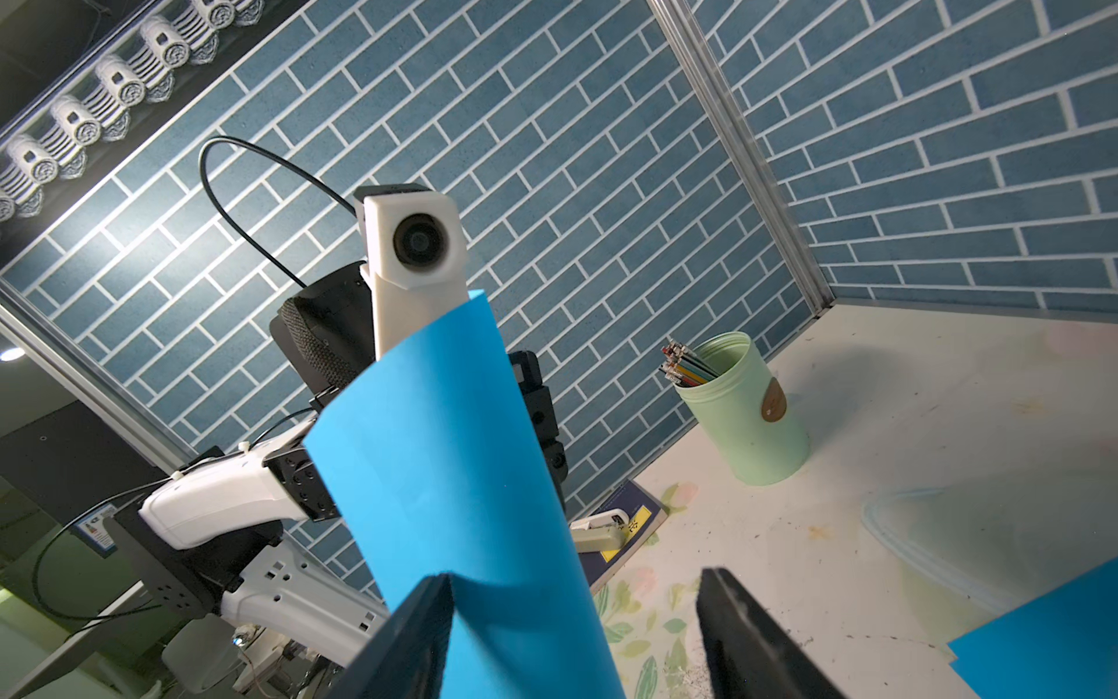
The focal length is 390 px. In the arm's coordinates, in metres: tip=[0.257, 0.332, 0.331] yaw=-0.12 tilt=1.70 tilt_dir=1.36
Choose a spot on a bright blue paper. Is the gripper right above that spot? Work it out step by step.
Bright blue paper: pixel (386, 452)
Spot straight below the gripper: (581, 604)
Offset right in the picture ≈ -0.017 m
Offset up in the picture ≈ 0.006 m
Picture right, in the arm's axes = (cos(yaw), sin(yaw)) = (cos(-0.12), sin(-0.12)) = (0.993, -0.120)
Picture up, in the arm's axes = (-sin(yaw), cos(yaw)) = (0.120, 0.993)
Move = offset right * picture right + offset up * picture up = -0.017 * (0.993, -0.120) + 0.006 * (0.120, 0.993) = (-0.016, 0.008) m
Target = tip + move = (0.257, 0.332) + (-0.016, 0.008) = (0.241, 0.340) m
Distance to move = sqrt((-0.016)^2 + 0.008^2) = 0.018 m
Lined up (within 0.02 m)? 0.018 < 0.02, so yes
